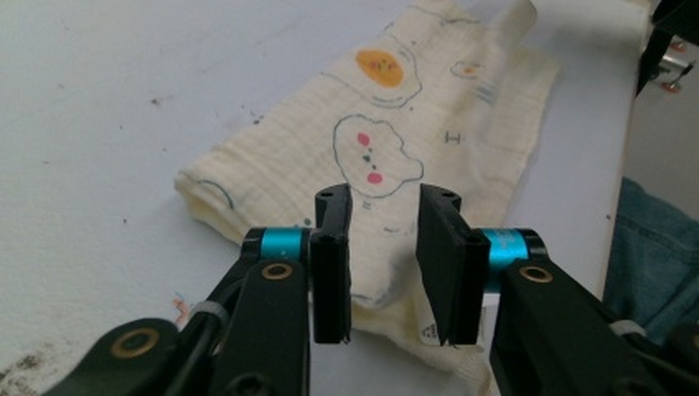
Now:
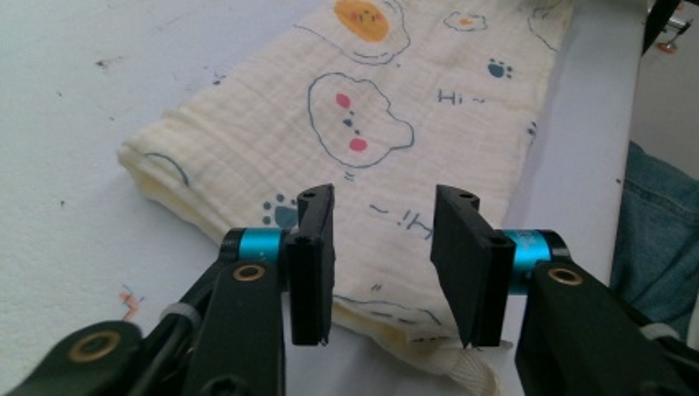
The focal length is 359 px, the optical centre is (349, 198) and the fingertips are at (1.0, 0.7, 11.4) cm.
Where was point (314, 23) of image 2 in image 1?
[338, 71]
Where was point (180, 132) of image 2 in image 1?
[226, 164]
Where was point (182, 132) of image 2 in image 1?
[227, 164]
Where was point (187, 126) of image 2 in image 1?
[231, 158]
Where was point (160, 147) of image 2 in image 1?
[210, 176]
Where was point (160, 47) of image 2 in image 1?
[205, 87]
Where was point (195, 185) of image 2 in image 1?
[238, 208]
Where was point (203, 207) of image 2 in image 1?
[244, 227]
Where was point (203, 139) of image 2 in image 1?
[245, 170]
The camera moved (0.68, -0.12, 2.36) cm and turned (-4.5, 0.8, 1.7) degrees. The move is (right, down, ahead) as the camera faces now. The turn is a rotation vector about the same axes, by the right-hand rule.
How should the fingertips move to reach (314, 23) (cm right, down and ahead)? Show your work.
Match in image 1: (338, 71)
Lens distortion: small
Corrected for the turn = (338, 71) rotated by (4.5, -0.8, -1.7) degrees = (328, 39)
Shift in y = 39 − 23 = 16 px
Pixels from centre = 39 − 198 = -159 px
Depth = (focal length × move down − pixels from centre × move ahead) ÷ shift = (359 × (-0.12) − (-159) × 2.36) ÷ 16 = (-43.08 − (-375.24)) ÷ 16 = 332.16 ÷ 16 = 20.8 cm
Right of the camera = (x − centre x) × depth ÷ focal length = (314 − 349) × 20.8 ÷ 359 = -2.0 cm
Down from the camera = (y − centre y) × depth ÷ focal length = (23 − 198) × 20.8 ÷ 359 = -10.1 cm
From the fingertips = (right, down, depth) − fingertips = (-2.0, -10.1, 20.8) − (1.0, 0.7, 11.4) = (-3.0, -10.8, 9.4) cm
Would closing now pinch that exact spot? no
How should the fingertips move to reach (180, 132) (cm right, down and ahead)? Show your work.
Match in image 1: (226, 164)
Lens distortion: small
Corrected for the turn = (226, 164) rotated by (4.5, -0.8, -1.7) degrees = (218, 139)
Shift in x = 218 − 180 = 38 px
Pixels from centre = 218 − 349 = -131 px
Depth = (focal length × move right − pixels from centre × move ahead) ÷ shift = (359 × 0.68 − (-131) × 2.36) ÷ 38 = (244.12 − (-309.16)) ÷ 38 = 553.28 ÷ 38 = 14.6 cm
Right of the camera = (x − centre x) × depth ÷ focal length = (180 − 349) × 14.6 ÷ 359 = -6.9 cm
Down from the camera = (y − centre y) × depth ÷ focal length = (132 − 198) × 14.6 ÷ 359 = -2.7 cm
From the fingertips = (right, down, depth) − fingertips = (-6.9, -2.7, 14.6) − (1.0, 0.7, 11.4) = (-7.9, -3.4, 3.2) cm
Would closing now pinch that exact spot? no
